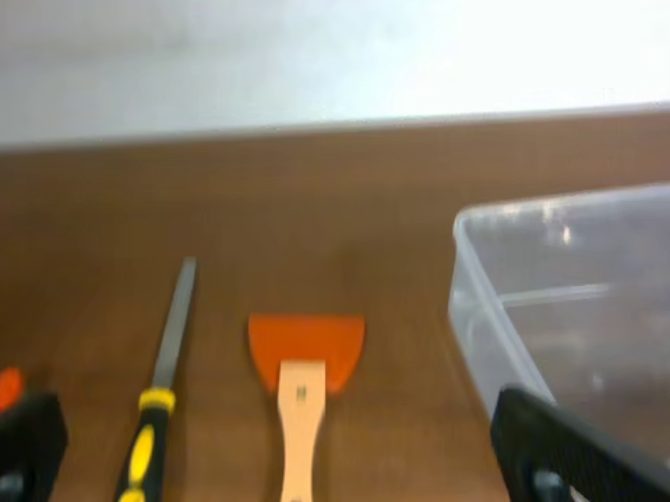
(1) State whether the wooden handle @ (303, 374) lies to the right or left of the container @ (589, 301) as seen in the image.
Solution: left
(2) Does a forward move of 0.47 m take the gripper's fingertips past the container @ (589, 301)?
Solution: yes
